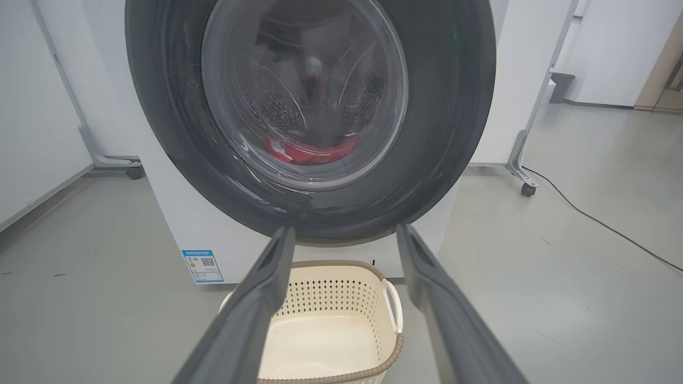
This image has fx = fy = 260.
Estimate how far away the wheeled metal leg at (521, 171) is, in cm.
106.3
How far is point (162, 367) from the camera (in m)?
0.475
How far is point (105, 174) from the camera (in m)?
1.123
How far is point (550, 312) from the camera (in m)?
0.584
